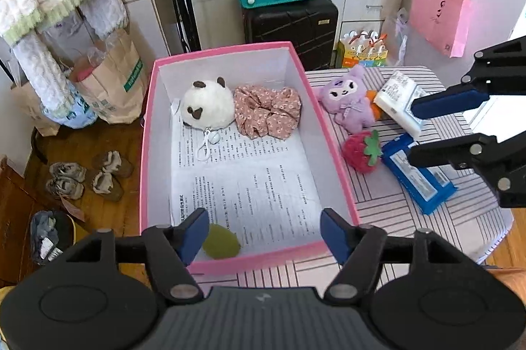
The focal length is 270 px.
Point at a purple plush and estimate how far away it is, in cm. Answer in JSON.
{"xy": [343, 97], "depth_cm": 41.3}
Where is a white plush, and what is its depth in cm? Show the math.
Position in the image: (206, 106)
Edge pixels: (181, 109), (233, 101)
Apparent size = √((233 − 181)² + (109 − 101)²) = 53 px
Actual size ≈ 7.8 cm
Depth = focal length × actual size ÷ apparent size = 270 × 7.8 ÷ 53 = 39.7 cm
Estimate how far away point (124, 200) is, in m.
1.058
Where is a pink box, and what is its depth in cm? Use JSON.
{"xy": [273, 65], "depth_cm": 40.0}
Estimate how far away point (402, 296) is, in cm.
5.2
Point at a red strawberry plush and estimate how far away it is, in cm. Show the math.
Position in the image: (361, 151)
Edge pixels: (358, 133), (366, 173)
Apparent size = √((366 − 358)² + (173 − 133)²) = 41 px
Actual size ≈ 5.8 cm
Depth = focal length × actual size ÷ apparent size = 270 × 5.8 ÷ 41 = 38.2 cm
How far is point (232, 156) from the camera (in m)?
0.394
